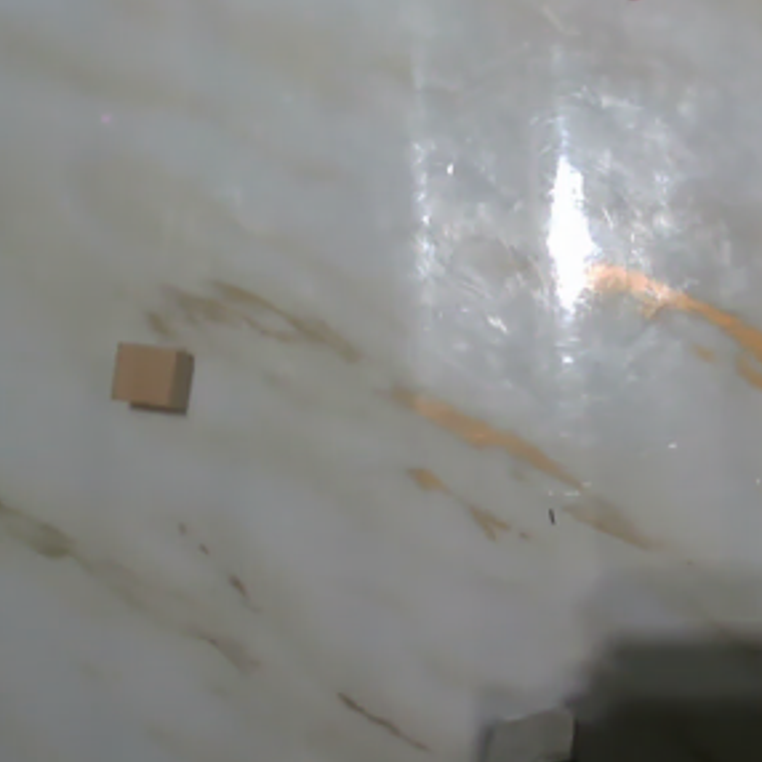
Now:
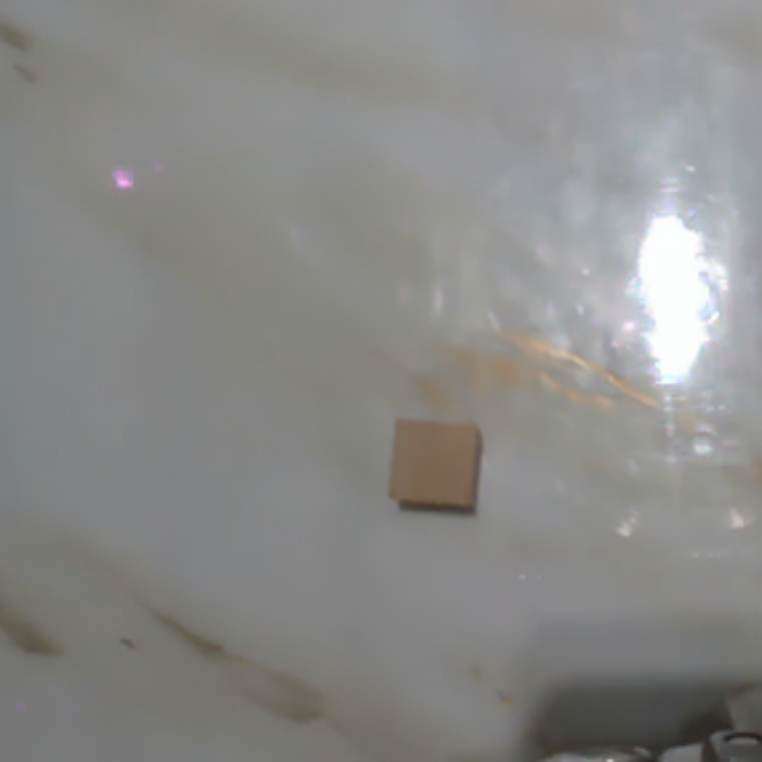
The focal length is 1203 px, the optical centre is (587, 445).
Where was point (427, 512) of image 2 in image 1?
[150, 411]
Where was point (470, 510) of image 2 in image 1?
[182, 411]
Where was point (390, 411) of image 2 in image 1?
[128, 337]
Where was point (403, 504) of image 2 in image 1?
[132, 405]
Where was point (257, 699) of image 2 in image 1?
[24, 541]
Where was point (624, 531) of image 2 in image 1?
[297, 432]
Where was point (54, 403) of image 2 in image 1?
out of view
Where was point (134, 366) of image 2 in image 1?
out of view
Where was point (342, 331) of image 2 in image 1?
[95, 276]
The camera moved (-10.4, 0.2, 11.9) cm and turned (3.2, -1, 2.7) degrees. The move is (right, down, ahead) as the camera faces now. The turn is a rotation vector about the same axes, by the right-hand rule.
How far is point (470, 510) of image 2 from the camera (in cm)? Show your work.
In image 1: (182, 411)
Lens distortion: small
Without the rotation = (182, 411) rotated by (-3.2, 1, -2.7) degrees = (206, 497)
Disparity in x = 206 - 470 = -264 px
Pixels from centre = 206 - 587 = -381 px
Depth = (focal length · move right - pixels from centre · move ahead) / disparity = (1203 · (-10.4) - (-381) · 11.9) / (-264) = (-12511.2 - (-4533.9)) / (-264) = -7977.3 / (-264) = 30.2 cm
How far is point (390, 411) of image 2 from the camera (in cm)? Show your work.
In image 1: (128, 337)
Lens distortion: small
Without the rotation = (128, 337) rotated by (-3.2, 1, -2.7) degrees = (150, 426)
Disparity in x = 150 - 390 = -240 px
Pixels from centre = 150 - 587 = -437 px
Depth = (focal length · move right - pixels from centre · move ahead) / disparity = (1203 · (-10.4) - (-437) · 11.9) / (-240) = (-12511.2 - (-5200.3)) / (-240) = -7310.9 / (-240) = 30.5 cm
